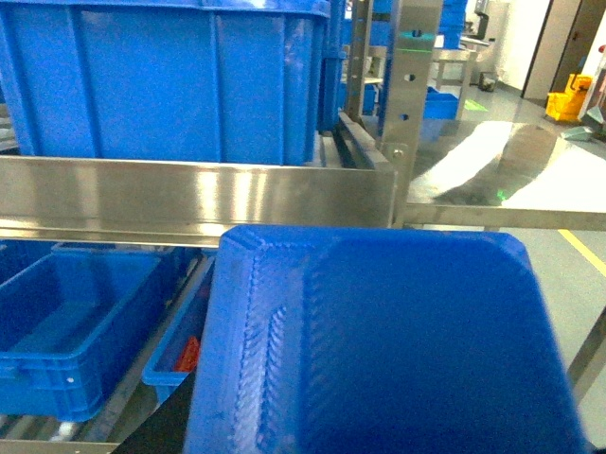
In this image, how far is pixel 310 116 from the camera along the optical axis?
406mm

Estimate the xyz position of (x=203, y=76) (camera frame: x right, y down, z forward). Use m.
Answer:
(-0.106, -0.156, 0.371)

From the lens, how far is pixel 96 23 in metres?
0.354

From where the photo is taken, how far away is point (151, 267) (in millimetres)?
1007

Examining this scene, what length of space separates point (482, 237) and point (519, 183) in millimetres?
793

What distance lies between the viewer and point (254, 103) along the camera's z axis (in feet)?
1.251

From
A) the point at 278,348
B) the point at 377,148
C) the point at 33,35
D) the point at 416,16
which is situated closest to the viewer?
the point at 278,348

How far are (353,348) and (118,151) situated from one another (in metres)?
0.418

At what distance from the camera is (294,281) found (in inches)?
2.68

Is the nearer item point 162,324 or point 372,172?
point 372,172

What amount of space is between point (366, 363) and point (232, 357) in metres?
0.021

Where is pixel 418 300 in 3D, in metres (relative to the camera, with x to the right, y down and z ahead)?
(0.019, 0.011, 0.067)

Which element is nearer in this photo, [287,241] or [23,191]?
[287,241]

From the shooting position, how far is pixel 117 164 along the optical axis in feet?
1.288

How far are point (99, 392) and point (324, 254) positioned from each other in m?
0.861

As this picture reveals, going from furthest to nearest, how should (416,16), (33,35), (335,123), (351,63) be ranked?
1. (351,63)
2. (335,123)
3. (416,16)
4. (33,35)

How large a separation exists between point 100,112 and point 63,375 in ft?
1.776

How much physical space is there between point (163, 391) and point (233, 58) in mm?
558

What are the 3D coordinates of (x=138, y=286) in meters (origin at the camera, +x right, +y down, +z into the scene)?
(-0.418, 0.120, 0.920)

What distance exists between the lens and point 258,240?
7.4 cm

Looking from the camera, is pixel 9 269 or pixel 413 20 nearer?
pixel 413 20

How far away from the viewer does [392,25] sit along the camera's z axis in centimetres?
46.6

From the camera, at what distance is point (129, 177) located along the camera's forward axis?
39.9 cm
